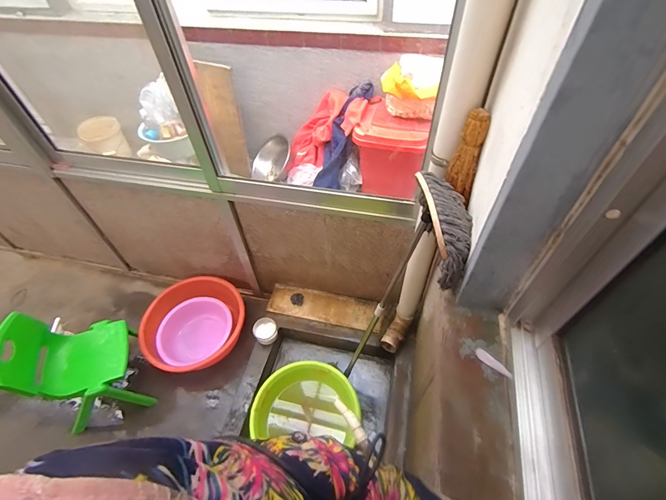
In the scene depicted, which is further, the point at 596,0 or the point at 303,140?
the point at 303,140

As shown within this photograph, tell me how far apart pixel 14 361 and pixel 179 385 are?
614 millimetres

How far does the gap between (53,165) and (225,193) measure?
0.732 meters

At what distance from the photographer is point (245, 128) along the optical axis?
220.1 centimetres

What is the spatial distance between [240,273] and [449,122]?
125.3 centimetres

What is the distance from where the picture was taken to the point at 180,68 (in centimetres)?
93.8

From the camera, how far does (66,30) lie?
79.72 inches

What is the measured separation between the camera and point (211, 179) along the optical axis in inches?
48.37

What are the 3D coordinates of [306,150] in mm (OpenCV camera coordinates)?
(-160, -590, 2067)

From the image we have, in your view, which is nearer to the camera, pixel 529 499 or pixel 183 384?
pixel 529 499

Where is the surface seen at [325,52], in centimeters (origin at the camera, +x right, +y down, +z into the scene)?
(-4.1, -105.1, 185.2)

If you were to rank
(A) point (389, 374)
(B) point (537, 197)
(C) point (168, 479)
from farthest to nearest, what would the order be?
(A) point (389, 374) → (B) point (537, 197) → (C) point (168, 479)

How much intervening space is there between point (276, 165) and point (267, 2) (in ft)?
2.872

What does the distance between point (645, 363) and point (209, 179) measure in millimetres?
1937

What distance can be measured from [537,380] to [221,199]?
1116 millimetres

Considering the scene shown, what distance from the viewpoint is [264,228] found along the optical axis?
139.9 centimetres

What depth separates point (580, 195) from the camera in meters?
0.483

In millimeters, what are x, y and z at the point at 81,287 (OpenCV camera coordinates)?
(-1334, 199, 1844)

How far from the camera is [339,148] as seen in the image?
1.787 metres

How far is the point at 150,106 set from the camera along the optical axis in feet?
5.867

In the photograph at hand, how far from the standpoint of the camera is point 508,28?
67.0 centimetres

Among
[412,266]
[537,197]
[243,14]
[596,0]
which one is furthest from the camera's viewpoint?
[243,14]

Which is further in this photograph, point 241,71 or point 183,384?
point 241,71
